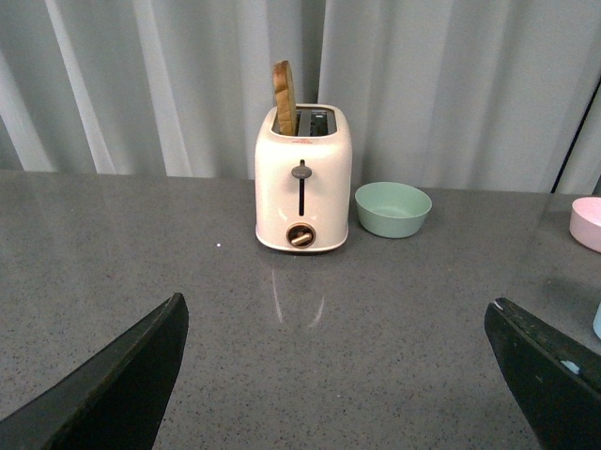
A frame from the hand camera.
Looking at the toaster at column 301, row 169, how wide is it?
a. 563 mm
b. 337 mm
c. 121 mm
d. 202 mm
c.
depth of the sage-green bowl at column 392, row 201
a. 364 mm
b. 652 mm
b.
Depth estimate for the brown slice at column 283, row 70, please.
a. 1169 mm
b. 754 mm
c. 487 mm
c.
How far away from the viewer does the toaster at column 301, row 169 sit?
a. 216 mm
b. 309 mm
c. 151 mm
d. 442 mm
d.
